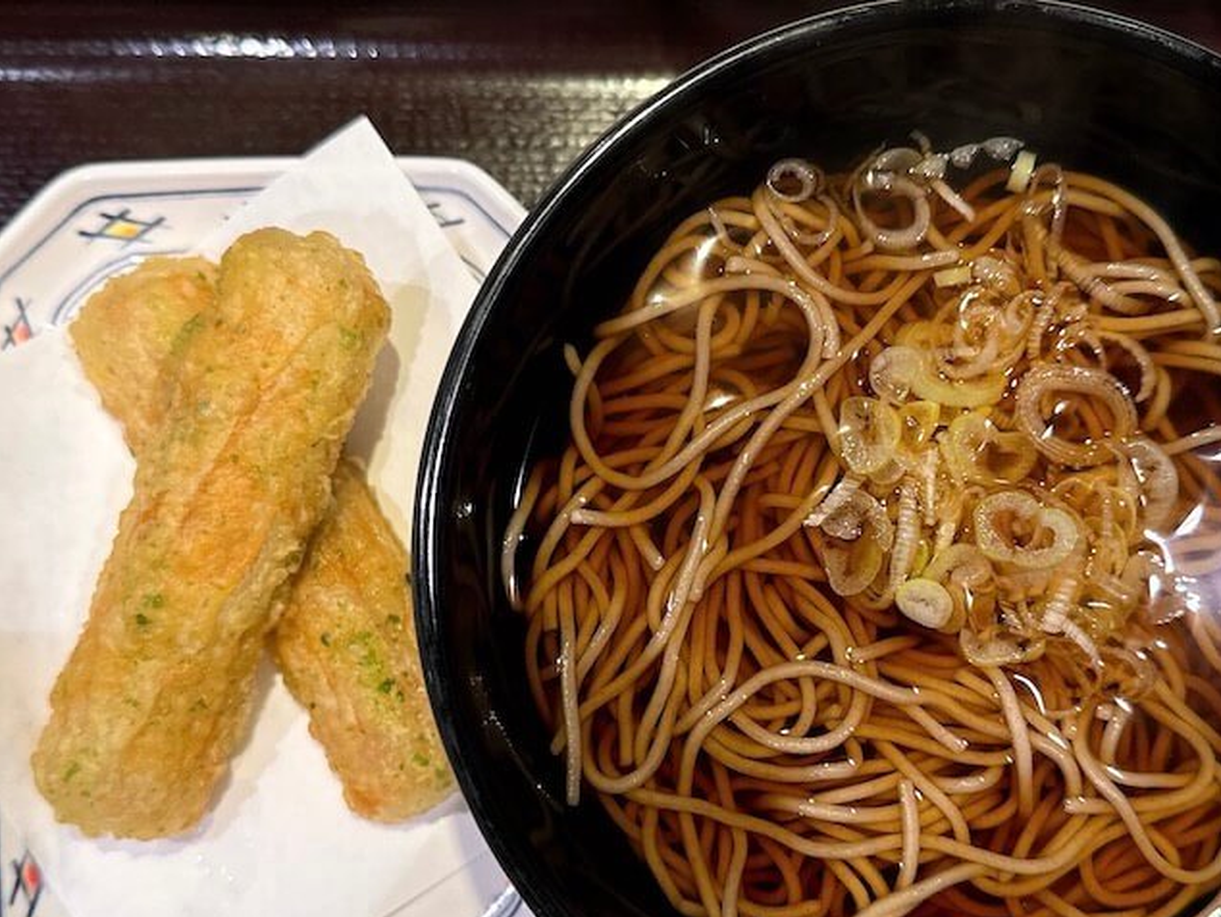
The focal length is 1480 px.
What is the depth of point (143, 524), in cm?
25.6
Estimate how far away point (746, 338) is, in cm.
26.2
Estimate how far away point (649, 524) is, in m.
0.26
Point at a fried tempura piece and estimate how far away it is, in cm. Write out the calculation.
Location: (210, 536)
Opposite edges: (101, 831), (326, 235)
Apparent size = sqrt((326 - 101)^2 + (831 - 235)^2) = 637 px
Real size: about 11.0 cm
Depth = focal length * real size / apparent size = 1480 * 11.0 / 637 = 25.6 cm
